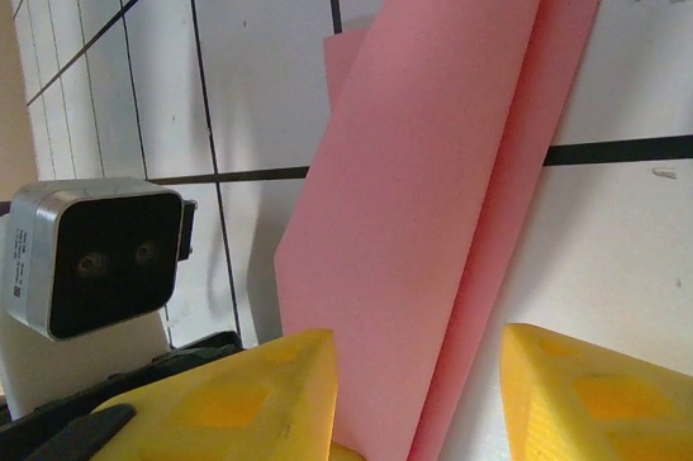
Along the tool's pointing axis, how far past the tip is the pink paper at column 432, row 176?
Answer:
27 mm.
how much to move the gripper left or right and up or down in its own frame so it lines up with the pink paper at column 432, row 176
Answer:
Right: 4 mm / up: 23 mm.
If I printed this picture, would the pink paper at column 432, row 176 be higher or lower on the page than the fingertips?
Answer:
Higher.
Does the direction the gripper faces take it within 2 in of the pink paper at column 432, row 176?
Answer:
yes
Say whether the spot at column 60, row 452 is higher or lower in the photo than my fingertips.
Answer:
Lower.
